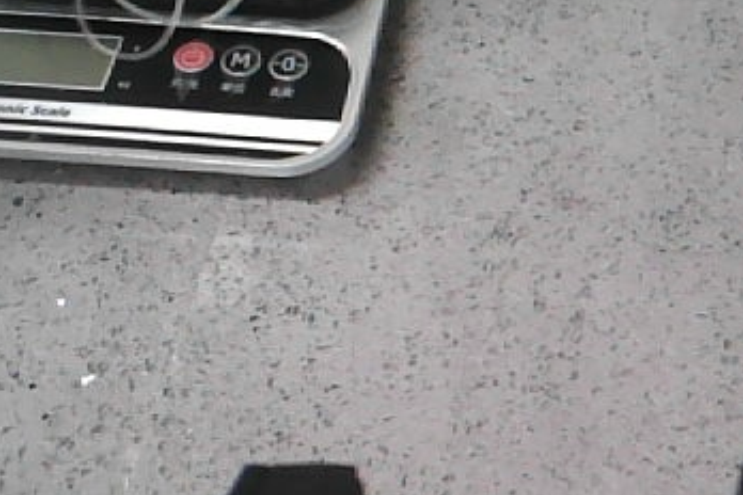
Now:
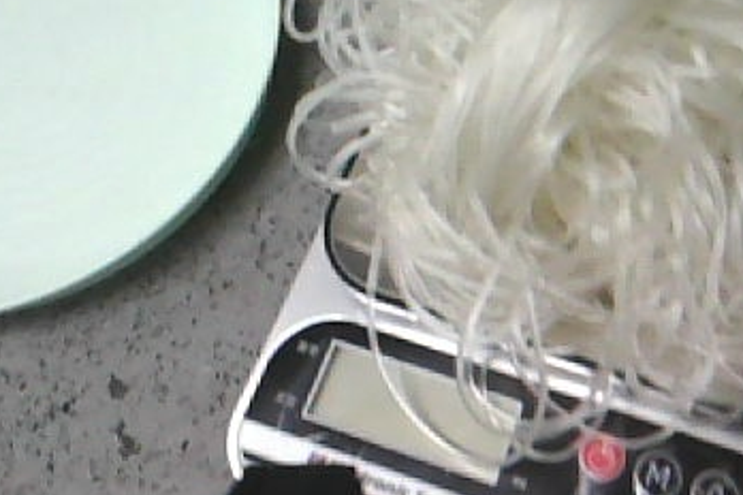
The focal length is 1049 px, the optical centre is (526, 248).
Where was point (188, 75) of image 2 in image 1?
out of view
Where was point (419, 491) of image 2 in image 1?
[36, 106]
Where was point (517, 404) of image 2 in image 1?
[120, 37]
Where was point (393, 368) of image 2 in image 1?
[10, 33]
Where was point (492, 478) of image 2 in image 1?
[100, 87]
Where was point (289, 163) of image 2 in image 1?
out of view
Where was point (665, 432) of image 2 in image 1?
[243, 33]
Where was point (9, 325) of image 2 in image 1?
out of view
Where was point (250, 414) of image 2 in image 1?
out of view
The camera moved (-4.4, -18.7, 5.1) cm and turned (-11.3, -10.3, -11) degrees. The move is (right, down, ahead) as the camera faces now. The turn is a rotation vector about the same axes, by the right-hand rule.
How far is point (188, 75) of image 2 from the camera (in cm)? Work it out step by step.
In image 1: out of view, so can't triangulate
Estimated depth ~ 33.8 cm
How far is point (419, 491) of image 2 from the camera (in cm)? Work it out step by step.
In image 1: (36, 106)
Lens distortion: small
Corrected for the turn = (36, 106) rotated by (11.3, 10.3, 11) degrees = (284, -171)
Parallax in y = -171 - 491 = -662 px
Pixels from centre = -171 - 248 = -419 px
Depth = (focal length * move down - pixels from centre * move ahead) / parallax = (1049 * (-18.7) - (-419) * 5.1) / (-662) = (-19616.3 - (-2136.9)) / (-662) = -17479.4 / (-662) = 26.4 cm
